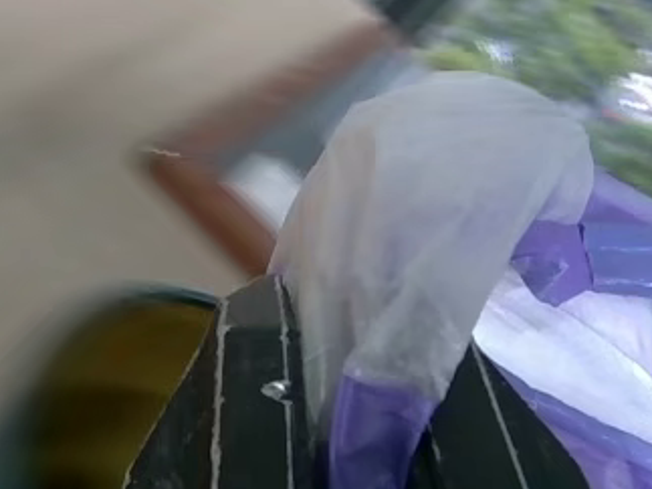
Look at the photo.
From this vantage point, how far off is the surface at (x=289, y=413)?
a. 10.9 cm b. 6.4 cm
b
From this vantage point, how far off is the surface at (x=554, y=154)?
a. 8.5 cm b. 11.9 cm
a
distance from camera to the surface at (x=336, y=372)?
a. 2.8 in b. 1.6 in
a
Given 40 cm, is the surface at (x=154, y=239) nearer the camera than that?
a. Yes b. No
a
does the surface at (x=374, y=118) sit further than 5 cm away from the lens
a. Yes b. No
a
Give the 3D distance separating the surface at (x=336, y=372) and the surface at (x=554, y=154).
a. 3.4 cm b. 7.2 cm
a
